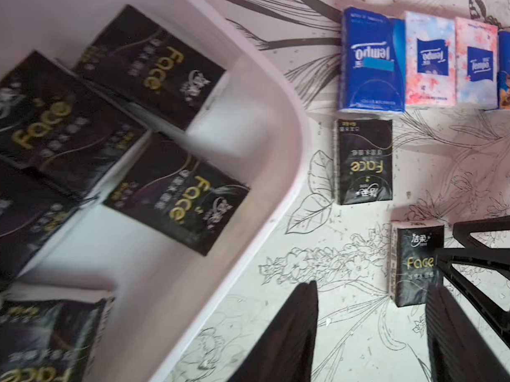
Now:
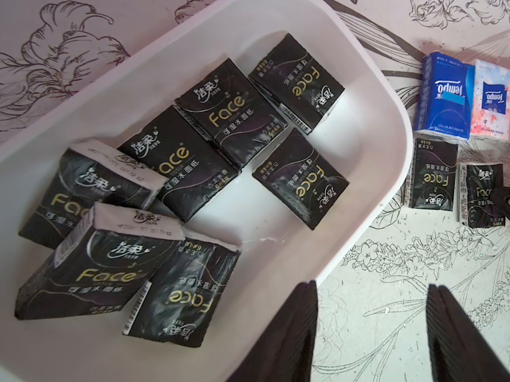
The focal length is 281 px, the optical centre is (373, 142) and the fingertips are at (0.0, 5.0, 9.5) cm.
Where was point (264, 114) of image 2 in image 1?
[106, 121]
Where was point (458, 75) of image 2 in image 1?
[382, 34]
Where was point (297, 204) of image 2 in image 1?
[177, 229]
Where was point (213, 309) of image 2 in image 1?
[79, 378]
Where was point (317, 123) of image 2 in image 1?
[192, 121]
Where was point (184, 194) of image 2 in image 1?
out of view
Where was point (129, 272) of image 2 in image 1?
out of view
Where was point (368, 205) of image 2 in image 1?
[262, 222]
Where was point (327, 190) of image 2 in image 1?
[218, 205]
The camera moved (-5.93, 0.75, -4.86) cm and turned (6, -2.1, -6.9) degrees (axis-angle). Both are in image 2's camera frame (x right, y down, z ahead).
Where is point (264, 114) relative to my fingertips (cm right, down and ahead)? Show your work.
In image 1: (106, 121)
Lens distortion: small
With the camera's turn undone = (106, 121) rotated by (-6, 2.1, 6.9) degrees = (129, 121)
Shift in x = 129 − 264 = -135 px
Pixels from centre = 129 − 373 = -244 px
Depth = (focal length × move right − pixels from centre × move ahead) / shift = (281 × (-5.93) − (-244) × (-4.86)) / (-135) = (-1666.33 − 1185.84) / (-135) = -2852.17 / (-135) = 21.1 cm
Right of the camera ≈ -8.2 cm
Down from the camera ≈ -1.9 cm
Offset = (right, down, depth) − fingertips = (-8.2, -1.9, 21.1) − (0.0, 5.0, 9.5) = (-8.2, -6.9, 11.6) cm
Would closing now pinch that exact spot? no
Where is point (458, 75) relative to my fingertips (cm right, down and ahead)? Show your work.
In image 1: (382, 34)
Lens distortion: small
With the camera's turn undone = (382, 34) rotated by (-6, 2.1, 6.9) degrees = (403, 69)
Shift in x = 403 − 458 = -55 px
Pixels from centre = 403 − 373 = 30 px
Depth = (focal length × move right − pixels from centre × move ahead) / shift = (281 × (-5.93) − 30 × (-4.86)) / (-55) = (-1666.33 − (-145.8)) / (-55) = -1520.53 / (-55) = 27.6 cm
Right of the camera ≈ 8.4 cm
Down from the camera ≈ -6.2 cm
Offset = (right, down, depth) − fingertips = (8.4, -6.2, 27.6) − (0.0, 5.0, 9.5) = (8.4, -11.2, 18.1) cm
Would closing now pinch that exact spot? no
